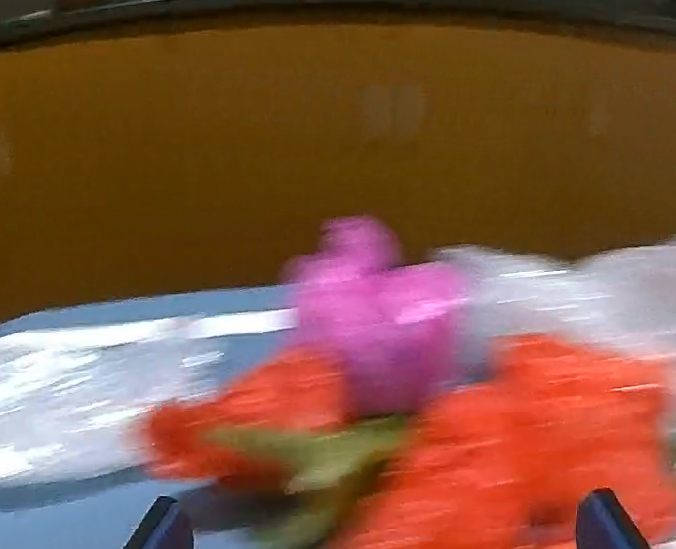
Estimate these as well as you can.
[request] Which one's nearer, the spot at pixel 232,283 or the spot at pixel 568,287?
[reply] The spot at pixel 568,287.
[request] Which is closer to the camera if you compare the spot at pixel 113,452 and the spot at pixel 104,266?
[reply] The spot at pixel 113,452.
[request] Say which is nearer to the lens: the spot at pixel 428,100 or the spot at pixel 31,388.
[reply] The spot at pixel 31,388.
[request] For this image, determine the depth of the spot at pixel 497,172. Measure in cm.
[reply] 112.1 cm.
[request] I need the actual distance from the spot at pixel 497,172 to the spot at pixel 104,266, not the on-screen one. Measure in cm.
[reply] 78.0 cm.
[request] Quick check: how far is the spot at pixel 31,388 from the spot at pixel 113,452, in cm?
[reply] 8.2 cm.
[request] Please give distance of the spot at pixel 232,283 from the spot at pixel 428,100. Measure in cm.
[reply] 50.5 cm.
